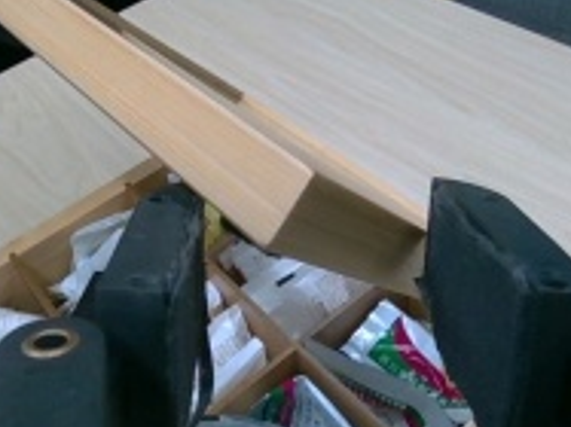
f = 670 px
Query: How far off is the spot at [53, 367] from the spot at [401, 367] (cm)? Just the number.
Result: 24.3
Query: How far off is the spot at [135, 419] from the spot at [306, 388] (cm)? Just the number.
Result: 20.0
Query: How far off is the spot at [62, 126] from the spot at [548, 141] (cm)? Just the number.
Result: 36.2
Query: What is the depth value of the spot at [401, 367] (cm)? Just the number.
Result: 28.9
